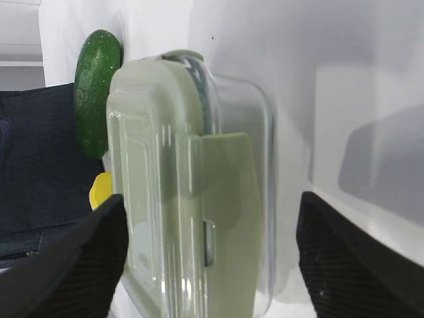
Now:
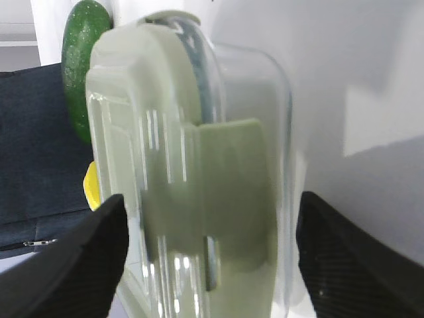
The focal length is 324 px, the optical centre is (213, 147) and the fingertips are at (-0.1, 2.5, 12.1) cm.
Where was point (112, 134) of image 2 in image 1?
[128, 145]
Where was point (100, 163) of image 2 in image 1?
[115, 170]
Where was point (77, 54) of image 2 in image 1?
[89, 77]
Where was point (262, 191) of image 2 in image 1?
[250, 189]
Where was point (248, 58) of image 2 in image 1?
[240, 88]
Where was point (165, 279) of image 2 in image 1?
[172, 260]
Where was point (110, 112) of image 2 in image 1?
[125, 126]
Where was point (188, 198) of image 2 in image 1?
[192, 192]
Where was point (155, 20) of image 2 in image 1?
[169, 57]
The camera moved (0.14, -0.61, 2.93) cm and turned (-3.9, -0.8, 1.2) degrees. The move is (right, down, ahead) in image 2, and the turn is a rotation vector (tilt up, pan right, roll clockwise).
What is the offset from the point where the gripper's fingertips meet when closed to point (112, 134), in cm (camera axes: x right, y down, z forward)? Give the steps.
In image 1: (128, 145)
Lens distortion: small
With the camera's turn undone = (128, 145) rotated by (3.9, 0.8, -1.2) degrees = (132, 125)
Disparity in x = 132 - 112 = 20 px
Pixels from centre = 132 - 213 = -81 px
Depth = (focal length * move right - pixels from centre * move ahead) / disparity = (324 * 0.14 - (-81) * 2.93) / 20 = (45.36 - (-237.33)) / 20 = 282.69 / 20 = 14.1 cm
Right of the camera = (x - centre x) * depth / focal length = (112 - 213) * 14.1 / 324 = -4.4 cm
Down from the camera = (y - centre y) * depth / focal length = (134 - 147) * 14.1 / 324 = -0.6 cm
Offset = (right, down, depth) - fingertips = (-4.4, -0.6, 14.1) - (-0.1, 2.5, 12.1) = (-4.3, -3.1, 2.0) cm
Between the fingers? no
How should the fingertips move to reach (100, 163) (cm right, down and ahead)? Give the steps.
In image 1: (115, 170)
Lens distortion: small
With the camera's turn undone = (115, 170) rotated by (3.9, 0.8, -1.2) degrees = (120, 150)
Disparity in x = 120 - 100 = 20 px
Pixels from centre = 120 - 213 = -93 px
Depth = (focal length * move right - pixels from centre * move ahead) / disparity = (324 * 0.14 - (-93) * 2.93) / 20 = (45.36 - (-272.49)) / 20 = 317.85 / 20 = 15.9 cm
Right of the camera = (x - centre x) * depth / focal length = (100 - 213) * 15.9 / 324 = -5.5 cm
Down from the camera = (y - centre y) * depth / focal length = (163 - 147) * 15.9 / 324 = 0.8 cm
Offset = (right, down, depth) - fingertips = (-5.5, 0.8, 15.9) - (-0.1, 2.5, 12.1) = (-5.4, -1.7, 3.8) cm
Between the fingers? no
